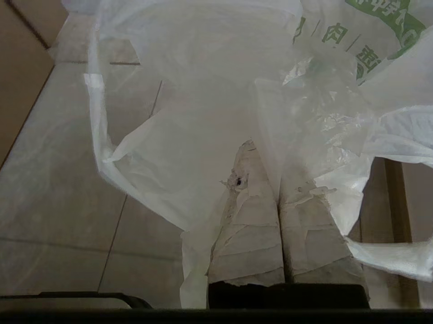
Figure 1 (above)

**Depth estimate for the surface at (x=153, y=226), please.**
~29.9 in.

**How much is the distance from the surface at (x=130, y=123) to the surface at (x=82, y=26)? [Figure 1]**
~21.1 in.

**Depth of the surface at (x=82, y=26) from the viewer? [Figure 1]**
~45.5 in.

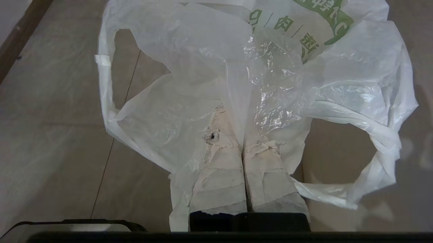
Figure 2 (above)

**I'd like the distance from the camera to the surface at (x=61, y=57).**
~39.5 in.

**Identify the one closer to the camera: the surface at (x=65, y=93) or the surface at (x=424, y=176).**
The surface at (x=424, y=176).

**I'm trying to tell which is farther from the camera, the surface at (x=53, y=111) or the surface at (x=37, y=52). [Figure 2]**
The surface at (x=37, y=52).

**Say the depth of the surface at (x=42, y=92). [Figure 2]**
~36.2 in.

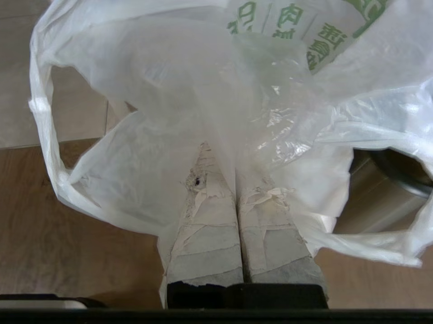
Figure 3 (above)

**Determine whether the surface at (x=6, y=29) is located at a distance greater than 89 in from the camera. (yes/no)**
No.

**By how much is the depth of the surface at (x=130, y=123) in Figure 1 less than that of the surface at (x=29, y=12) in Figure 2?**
6.5 in.

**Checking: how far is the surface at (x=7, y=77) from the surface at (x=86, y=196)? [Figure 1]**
~17.1 in.

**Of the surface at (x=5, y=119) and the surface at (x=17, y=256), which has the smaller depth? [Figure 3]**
The surface at (x=17, y=256).

